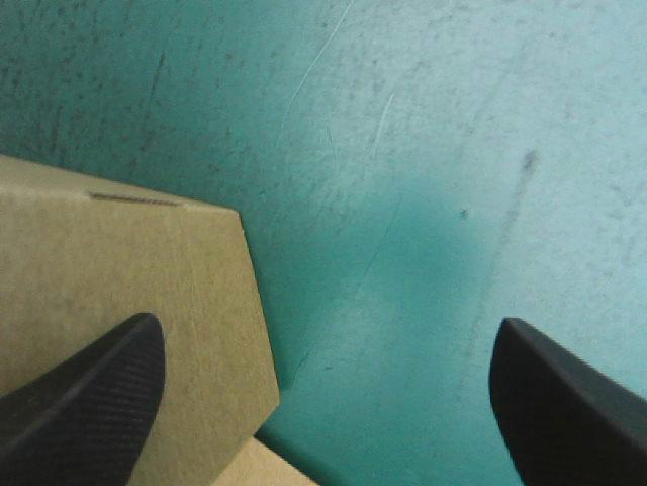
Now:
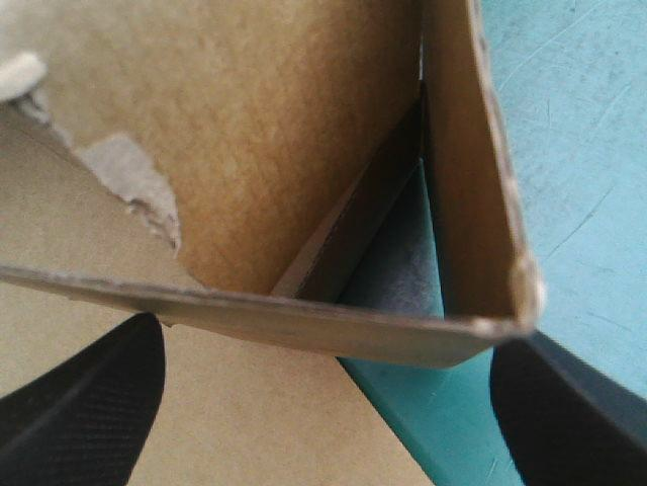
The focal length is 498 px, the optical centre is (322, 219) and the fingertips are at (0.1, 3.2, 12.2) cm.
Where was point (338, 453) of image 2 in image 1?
out of view
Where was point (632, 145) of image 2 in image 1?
[409, 152]
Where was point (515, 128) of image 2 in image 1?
[306, 162]
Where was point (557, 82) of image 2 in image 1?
[330, 106]
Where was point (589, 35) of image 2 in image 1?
[346, 49]
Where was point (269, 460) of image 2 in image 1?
out of view
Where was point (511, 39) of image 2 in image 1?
[277, 72]
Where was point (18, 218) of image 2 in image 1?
out of view
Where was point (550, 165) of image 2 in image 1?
[346, 190]
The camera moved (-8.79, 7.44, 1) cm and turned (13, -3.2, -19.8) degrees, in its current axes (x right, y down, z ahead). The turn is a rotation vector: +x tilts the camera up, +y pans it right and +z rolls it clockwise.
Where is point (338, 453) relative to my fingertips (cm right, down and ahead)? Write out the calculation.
Same point in image 1: out of view, so can't triangulate
Estimated depth ≈ 22.9 cm
Right of the camera ≈ 0.7 cm
Down from the camera ≈ 10.6 cm
Offset = (right, down, depth) - fingertips = (0.7, 10.6, 22.9) - (0.1, 3.2, 12.2) = (0.6, 7.4, 10.7) cm
Would closing now pinch that exact spot? no
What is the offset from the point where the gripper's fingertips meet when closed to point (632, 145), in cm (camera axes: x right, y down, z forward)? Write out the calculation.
Same point in image 1: (409, 152)
Lens distortion: small
With the camera's turn undone = (409, 152) rotated by (-13, 3.2, 19.8) degrees = (436, 302)
Parallax in x = 436 - 632 = -196 px
Pixels from centre = 436 - 322 = 114 px
Depth = (focal length * move right - pixels from centre * move ahead) / parallax = (498 * (-8.79) - 114 * 1) / (-196) = (-4377.42 - 114) / (-196) = -4491.42 / (-196) = 22.9 cm
Right of the camera ≈ 14.1 cm
Down from the camera ≈ -3.4 cm
Offset = (right, down, depth) - fingertips = (14.1, -3.4, 22.9) - (0.1, 3.2, 12.2) = (14.0, -6.6, 10.7) cm
Would closing now pinch that exact spot? no
